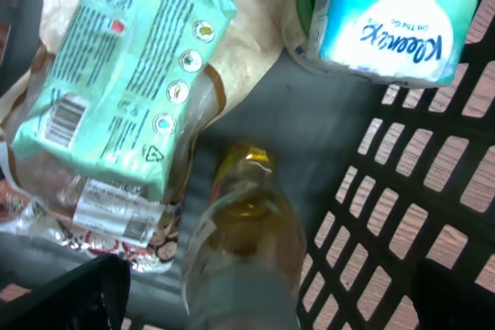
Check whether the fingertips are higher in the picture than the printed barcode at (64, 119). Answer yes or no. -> No.
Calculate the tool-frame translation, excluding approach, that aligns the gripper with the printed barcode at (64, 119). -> To center the printed barcode at (64, 119) on the tool axis, the gripper moves 10.5 cm to the left and 2.6 cm up.
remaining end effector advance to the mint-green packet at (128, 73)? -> Along where the gripper points, the separation between its tips and the mint-green packet at (128, 73) is 9.5 cm.
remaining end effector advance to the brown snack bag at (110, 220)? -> Along where the gripper points, the separation between its tips and the brown snack bag at (110, 220) is 8.7 cm.
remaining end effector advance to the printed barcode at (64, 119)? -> Along where the gripper points, the separation between its tips and the printed barcode at (64, 119) is 7.8 cm.
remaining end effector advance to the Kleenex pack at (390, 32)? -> Along where the gripper points, the separation between its tips and the Kleenex pack at (390, 32) is 4.1 cm.
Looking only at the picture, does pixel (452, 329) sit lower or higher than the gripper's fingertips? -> In the picture, pixel (452, 329) appears lower than the gripper's fingertips.
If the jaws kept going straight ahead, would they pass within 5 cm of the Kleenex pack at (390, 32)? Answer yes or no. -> No
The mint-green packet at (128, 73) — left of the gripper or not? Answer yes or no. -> Yes
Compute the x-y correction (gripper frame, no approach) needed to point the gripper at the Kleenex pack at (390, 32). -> To center the Kleenex pack at (390, 32) on the tool axis, the gripper moves 4.3 cm to the right and 6.9 cm up.
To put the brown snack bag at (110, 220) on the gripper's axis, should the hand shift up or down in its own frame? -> To aim directly at the brown snack bag at (110, 220), the end effector must shift, in its own frame, down.
